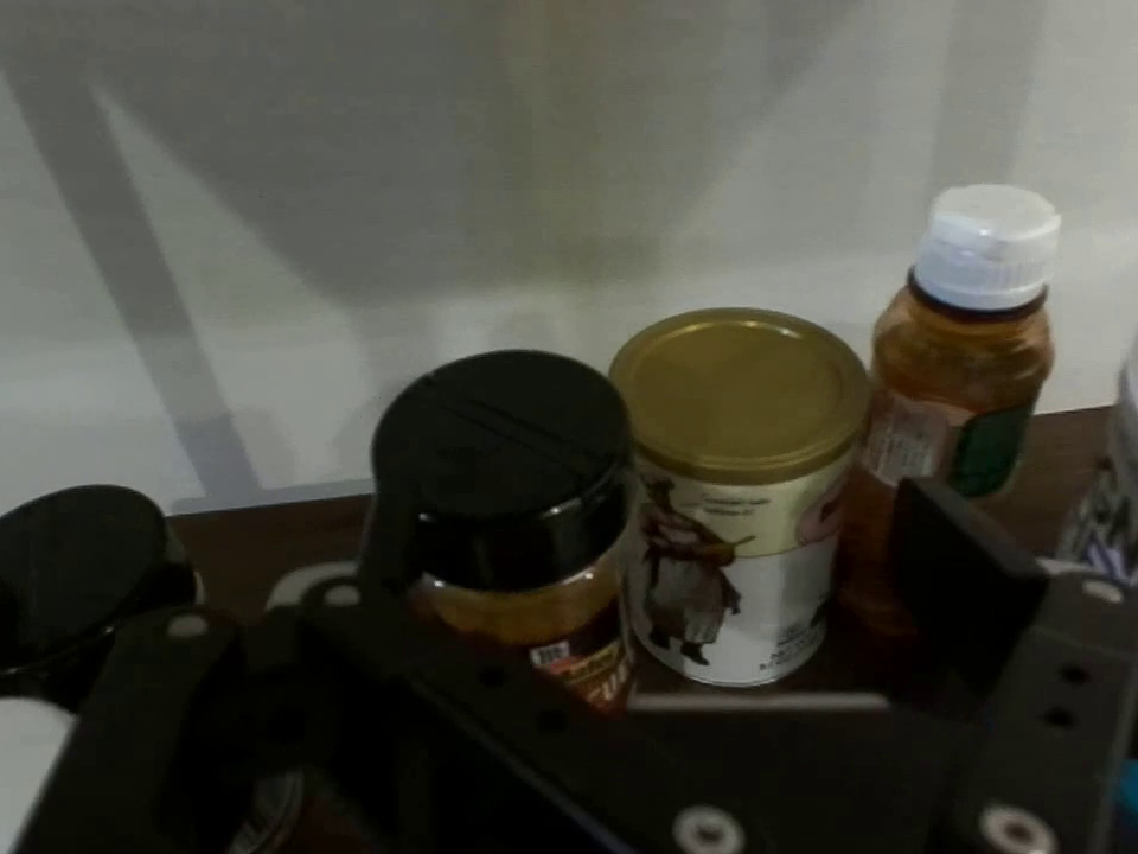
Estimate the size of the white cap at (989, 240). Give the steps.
Actual size ≈ 3.1 cm
Edges: (972, 310), (1004, 185)
Size in the image = √((1004 - 972)² + (310 - 185)²) = 129 px
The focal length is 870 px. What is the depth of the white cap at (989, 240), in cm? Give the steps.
Distance from the camera = focal length × actual size / size in the image = 870 × 3.1 / 129 = 20.9 cm
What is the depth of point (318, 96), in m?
0.37
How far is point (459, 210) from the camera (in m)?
0.41
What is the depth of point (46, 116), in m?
0.38
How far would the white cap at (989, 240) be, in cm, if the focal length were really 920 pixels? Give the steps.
Distance from the camera = focal length × actual size / size in the image = 920 × 3.1 / 129 = 22.1 cm
